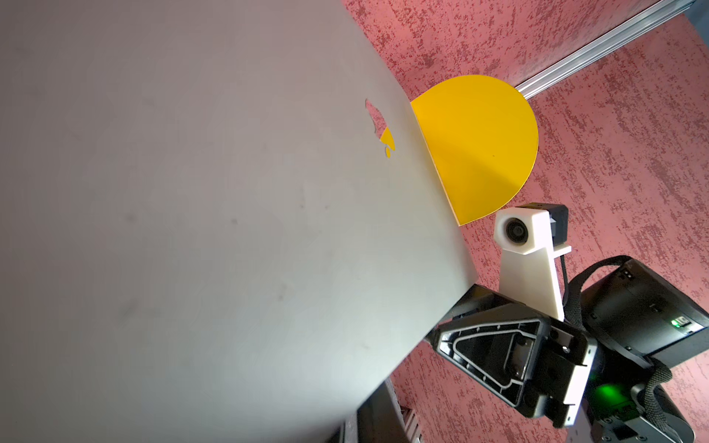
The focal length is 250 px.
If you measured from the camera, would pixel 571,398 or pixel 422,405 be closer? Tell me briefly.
It's pixel 571,398.
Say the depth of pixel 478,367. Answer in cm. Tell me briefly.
It's 18.7 cm away.
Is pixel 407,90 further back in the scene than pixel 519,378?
Yes.
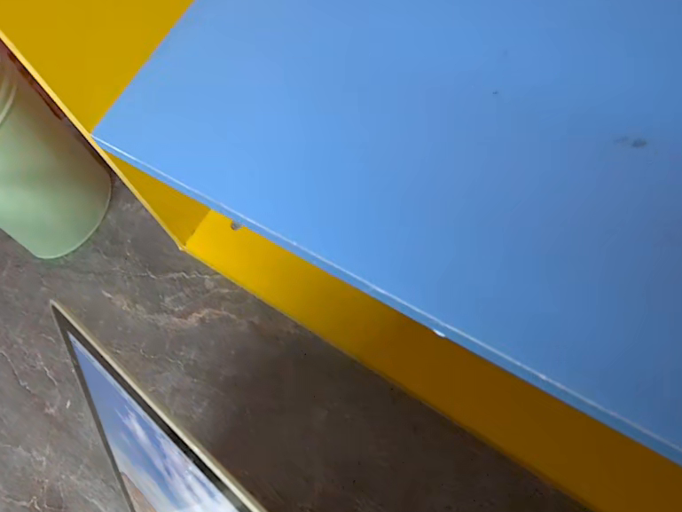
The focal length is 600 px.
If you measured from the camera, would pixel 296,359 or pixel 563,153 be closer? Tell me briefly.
It's pixel 563,153.
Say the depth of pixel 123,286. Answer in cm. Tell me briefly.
It's 48.6 cm away.
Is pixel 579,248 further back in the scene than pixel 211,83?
No.
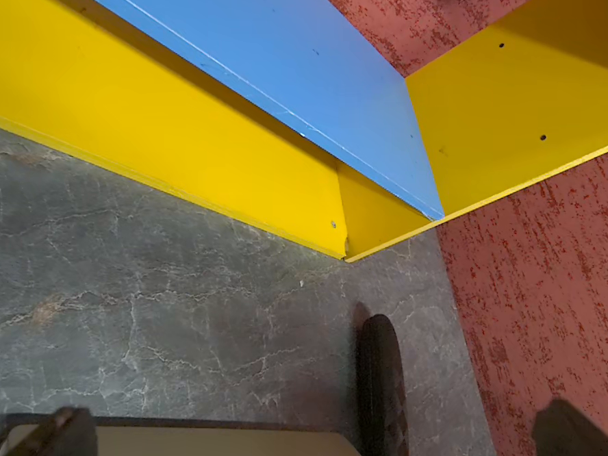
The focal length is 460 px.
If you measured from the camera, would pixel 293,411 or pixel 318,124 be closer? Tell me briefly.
It's pixel 318,124.
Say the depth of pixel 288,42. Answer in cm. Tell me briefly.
It's 37.4 cm away.
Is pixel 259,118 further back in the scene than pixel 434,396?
No.
